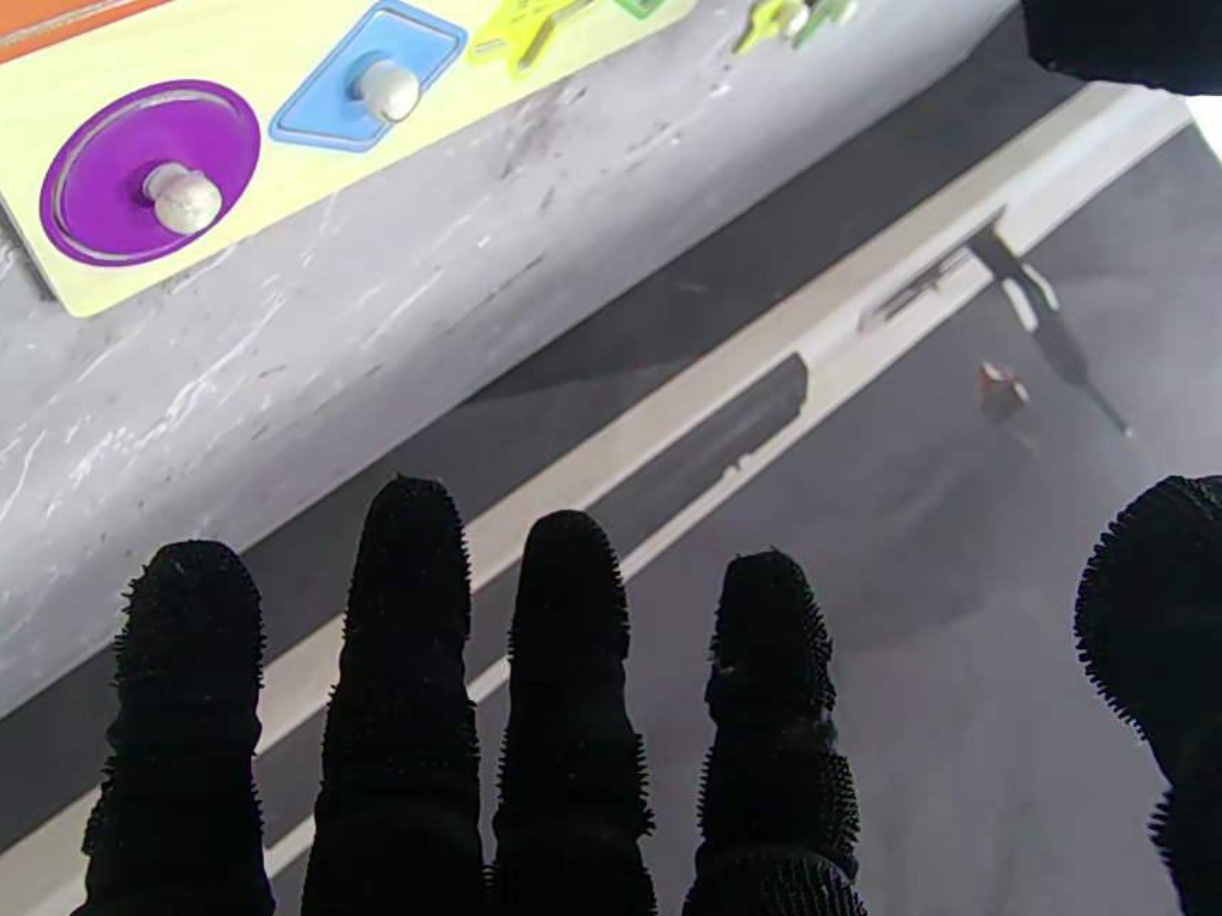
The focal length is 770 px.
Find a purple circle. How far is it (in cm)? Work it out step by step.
Location: (181, 122)
Edge pixels: (55, 246), (243, 101)
Apparent size = √((243 − 55)² + (246 − 101)²) = 237 px
Actual size ≈ 4.9 cm
Distance = focal length × actual size ÷ apparent size = 770 × 4.9 ÷ 237 = 15.9 cm
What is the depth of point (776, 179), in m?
0.64
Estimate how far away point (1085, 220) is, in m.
0.81
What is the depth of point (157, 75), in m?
0.14
